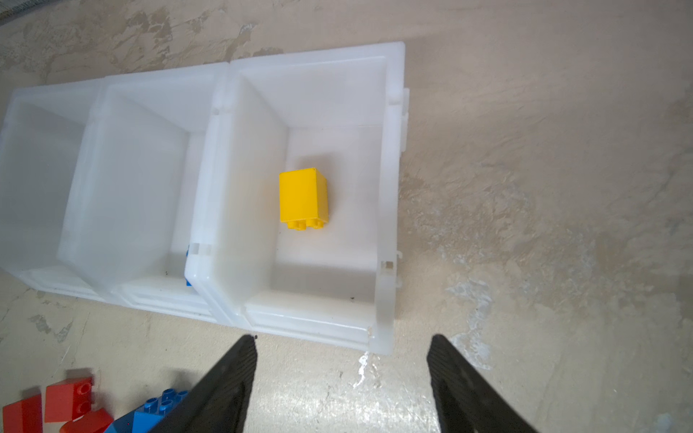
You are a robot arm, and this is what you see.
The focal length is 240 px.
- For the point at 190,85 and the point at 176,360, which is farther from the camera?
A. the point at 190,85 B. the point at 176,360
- B.
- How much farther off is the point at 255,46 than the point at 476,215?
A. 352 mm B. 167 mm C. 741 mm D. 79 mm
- D.
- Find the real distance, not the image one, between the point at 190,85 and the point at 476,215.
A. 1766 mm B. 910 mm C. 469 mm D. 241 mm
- D.
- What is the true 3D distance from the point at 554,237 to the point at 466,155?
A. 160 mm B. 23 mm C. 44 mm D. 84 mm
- D.
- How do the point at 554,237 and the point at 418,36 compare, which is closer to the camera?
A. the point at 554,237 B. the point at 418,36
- A.
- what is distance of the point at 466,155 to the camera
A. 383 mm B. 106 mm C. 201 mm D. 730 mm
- C.
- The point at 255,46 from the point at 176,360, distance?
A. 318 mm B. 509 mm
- A.
